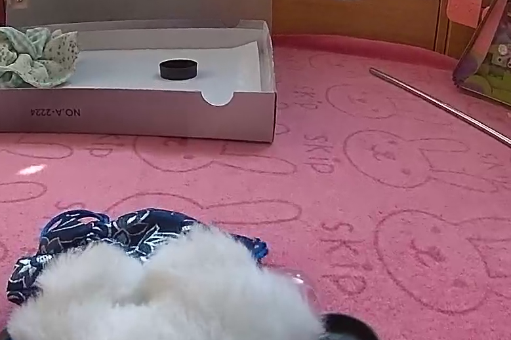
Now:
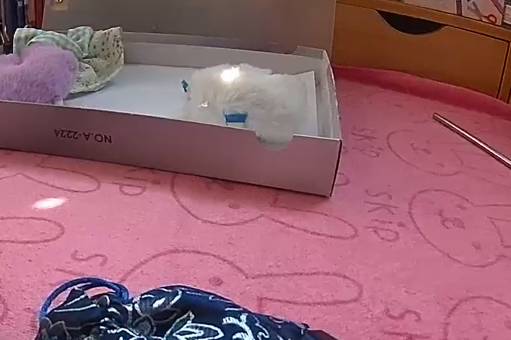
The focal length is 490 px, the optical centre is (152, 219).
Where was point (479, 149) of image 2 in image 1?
[413, 95]
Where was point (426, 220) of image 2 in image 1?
[359, 154]
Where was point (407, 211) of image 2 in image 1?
[342, 149]
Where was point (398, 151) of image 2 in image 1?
[335, 102]
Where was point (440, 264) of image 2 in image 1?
[371, 187]
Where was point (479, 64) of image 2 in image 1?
[413, 21]
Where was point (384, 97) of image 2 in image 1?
[324, 59]
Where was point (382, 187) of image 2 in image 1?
[319, 132]
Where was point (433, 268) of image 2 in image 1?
[364, 191]
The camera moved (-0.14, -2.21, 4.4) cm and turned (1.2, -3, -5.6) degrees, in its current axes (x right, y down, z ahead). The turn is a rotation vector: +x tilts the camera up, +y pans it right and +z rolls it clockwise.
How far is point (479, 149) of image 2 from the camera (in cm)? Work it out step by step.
Match in image 1: (413, 95)
Lens distortion: too large to triangulate
Depth ≈ 33.2 cm
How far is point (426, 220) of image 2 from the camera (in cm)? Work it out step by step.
Match in image 1: (359, 154)
Lens distortion: too large to triangulate
Depth ≈ 24.3 cm
